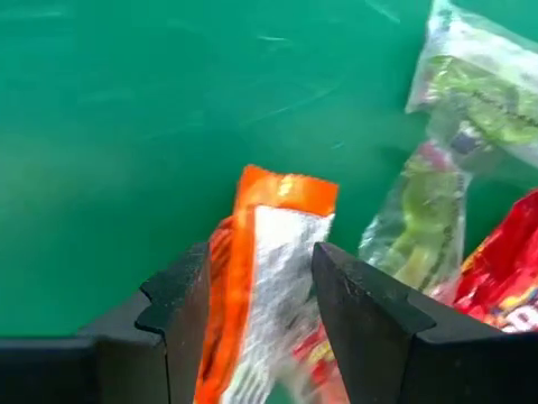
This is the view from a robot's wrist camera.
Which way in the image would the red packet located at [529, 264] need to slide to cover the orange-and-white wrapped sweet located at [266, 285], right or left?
Left.

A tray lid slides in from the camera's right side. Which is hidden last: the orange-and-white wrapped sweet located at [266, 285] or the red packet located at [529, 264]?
The orange-and-white wrapped sweet.

